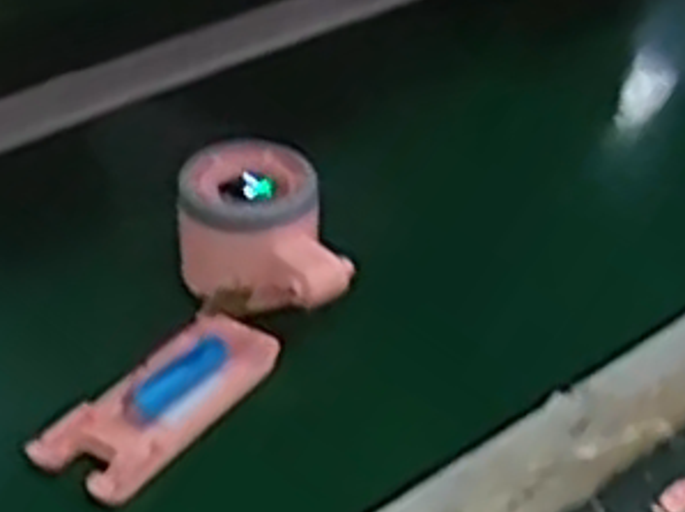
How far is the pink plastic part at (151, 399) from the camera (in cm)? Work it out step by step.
Edge pixels: (51, 472), (242, 321)
Physical span ≈ 9.2 cm
Span in pixels = √((242 − 51)² + (472 − 321)²) = 243 px
Focal length ≈ 1420 px
Distance from the camera = focal length × physical span / span in pixels = 1420 × 9.2 / 243 = 53.8 cm
